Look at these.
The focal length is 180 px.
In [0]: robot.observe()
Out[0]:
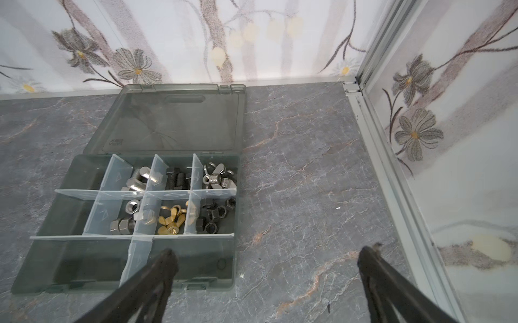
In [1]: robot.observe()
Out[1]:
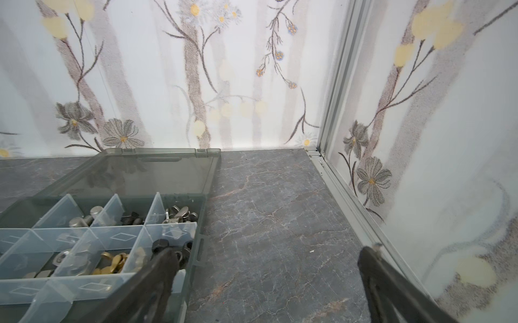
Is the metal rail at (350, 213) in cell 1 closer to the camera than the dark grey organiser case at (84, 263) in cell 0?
Nope

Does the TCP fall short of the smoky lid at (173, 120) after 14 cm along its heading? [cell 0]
Yep

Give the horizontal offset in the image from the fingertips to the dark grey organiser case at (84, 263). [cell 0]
Left by 29.1 cm

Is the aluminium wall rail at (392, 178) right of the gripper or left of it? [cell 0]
Right

